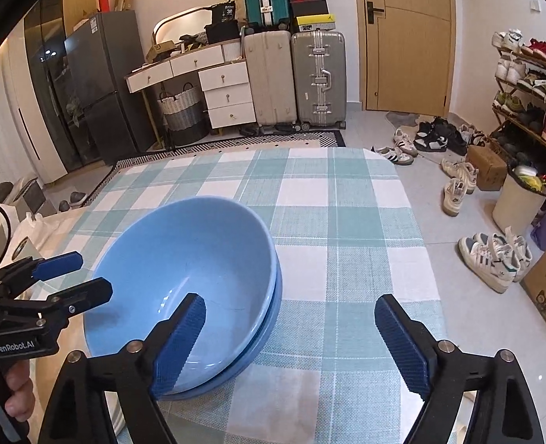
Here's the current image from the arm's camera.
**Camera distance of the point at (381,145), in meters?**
1.279 meters.

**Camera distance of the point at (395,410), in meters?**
0.126 meters.

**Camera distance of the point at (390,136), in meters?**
1.371 meters.

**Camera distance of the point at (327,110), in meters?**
1.409 meters.

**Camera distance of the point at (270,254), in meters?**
0.161 meters.

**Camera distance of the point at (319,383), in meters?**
0.158 meters.

